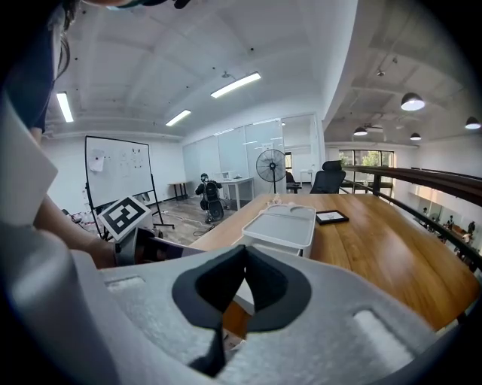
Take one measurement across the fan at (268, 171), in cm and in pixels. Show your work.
True size: about 72.6 cm
Edges: (257, 171), (285, 171)
Apparent size = 285 - 257 = 28 px
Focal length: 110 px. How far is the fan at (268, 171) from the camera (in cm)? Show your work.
Distance = focal length * true size / apparent size = 110 * 72.6 / 28 = 285.2 cm
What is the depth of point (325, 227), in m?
0.401
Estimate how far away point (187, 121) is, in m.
3.754
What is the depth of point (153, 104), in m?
2.523
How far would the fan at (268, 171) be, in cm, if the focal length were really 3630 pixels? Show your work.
Distance = focal length * true size / apparent size = 3630 * 72.6 / 28 = 9412.1 cm
